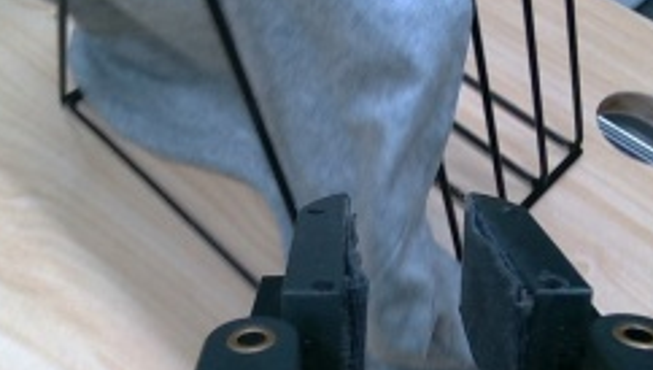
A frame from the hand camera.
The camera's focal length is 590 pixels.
the point at (500,141) range from camera:
28.5 centimetres
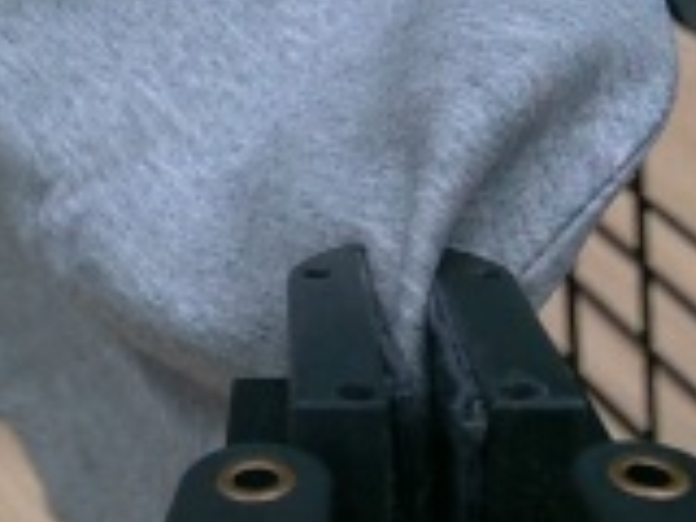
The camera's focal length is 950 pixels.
the cloth at (197,67) range from camera:
17.4 centimetres
